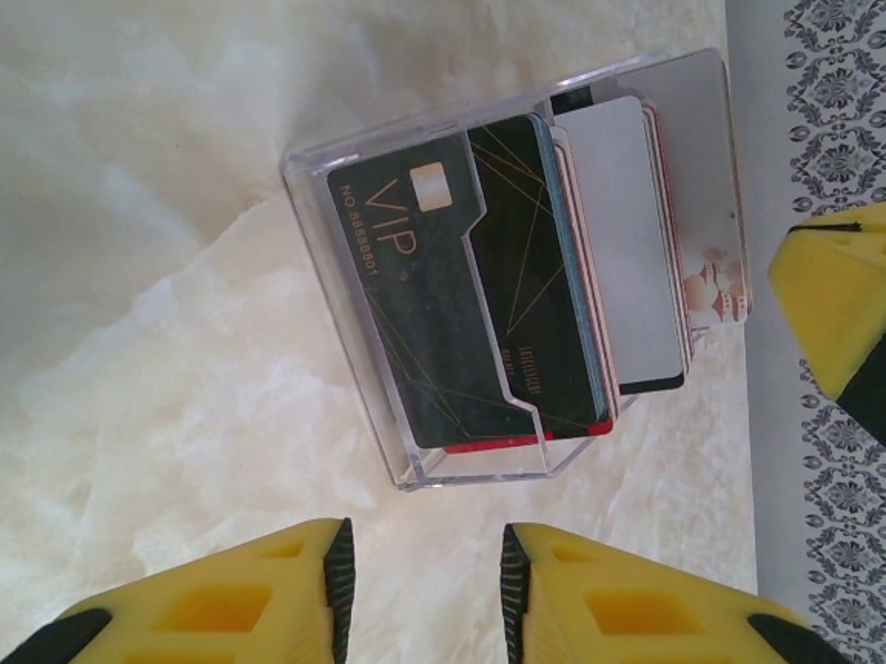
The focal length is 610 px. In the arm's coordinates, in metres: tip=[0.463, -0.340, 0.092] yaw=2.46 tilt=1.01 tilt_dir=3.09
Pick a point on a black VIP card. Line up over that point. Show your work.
Black VIP card: pixel (409, 201)
Spot straight below the gripper: (186, 490)
Error right in the image ≈ 0.039 m
Error up in the image ≈ 0.071 m
Image right, in the arm's axes = (cos(yaw), sin(yaw)) = (cos(2.46), sin(2.46)) = (-0.777, 0.630)
Image up, in the arm's axes = (-sin(yaw), cos(yaw)) = (-0.630, -0.777)
Move = error right × image right + error up × image up = 0.039 × (-0.777, 0.630) + 0.071 × (-0.630, -0.777) = (-0.075, -0.031) m
Goal = tip + move = (0.463, -0.340) + (-0.075, -0.031) = (0.388, -0.371) m
Length of the move = √((-0.075)² + (-0.031)²) = 0.081 m
Lined up before the move (within 0.02 m)? 0.081 ≥ 0.02, so no
